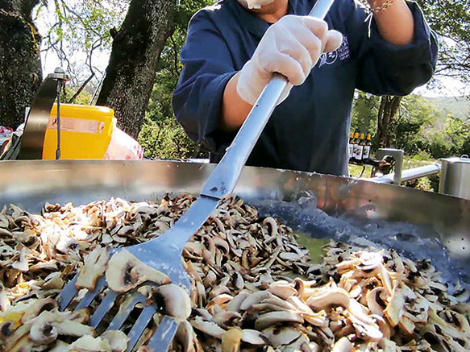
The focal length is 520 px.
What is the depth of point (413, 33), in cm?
123.5
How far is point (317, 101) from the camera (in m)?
1.283
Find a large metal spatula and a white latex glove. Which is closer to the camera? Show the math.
Large metal spatula: at (188, 225), depth ≈ 71.1 cm
White latex glove: at (286, 54), depth ≈ 89.6 cm
Compare the depths: 71.1 < 89.6
Closer to the camera: large metal spatula
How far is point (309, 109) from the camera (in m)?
1.285
